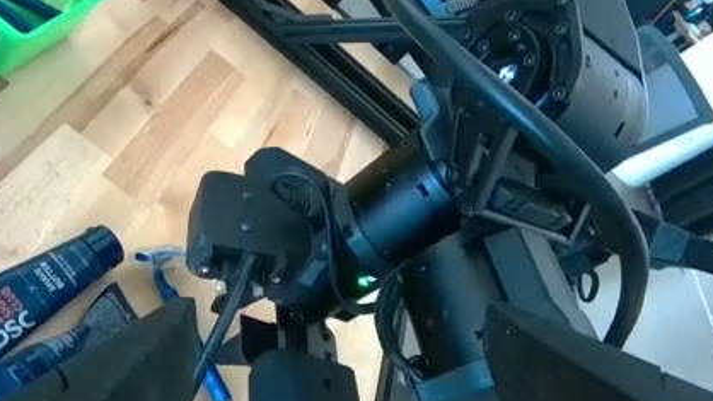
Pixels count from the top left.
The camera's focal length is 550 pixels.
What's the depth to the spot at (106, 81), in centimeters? Estimated at 43.1 centimeters.
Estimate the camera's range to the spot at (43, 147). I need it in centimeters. I'd say 36.1 centimeters.
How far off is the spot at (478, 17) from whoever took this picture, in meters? That's 0.266 meters.
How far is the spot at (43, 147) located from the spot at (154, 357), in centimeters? Best guess: 34.5 centimeters.
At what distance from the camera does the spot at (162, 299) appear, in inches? It's 14.4 inches away.
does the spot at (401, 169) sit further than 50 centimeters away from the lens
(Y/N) N
